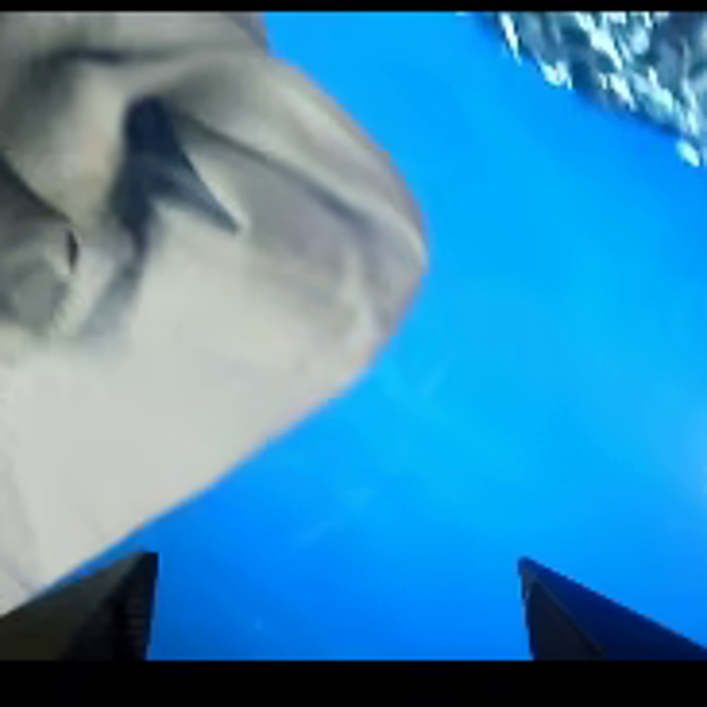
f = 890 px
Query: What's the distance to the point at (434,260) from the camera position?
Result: Its depth is about 0.290 metres.
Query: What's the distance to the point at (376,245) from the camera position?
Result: Its depth is about 0.290 metres.
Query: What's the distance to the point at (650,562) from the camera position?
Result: Its depth is about 0.310 metres.
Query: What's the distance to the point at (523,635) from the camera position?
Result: Its depth is about 0.320 metres.
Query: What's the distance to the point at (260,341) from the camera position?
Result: Its depth is about 0.298 metres.
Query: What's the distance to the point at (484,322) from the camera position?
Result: Its depth is about 0.294 metres.
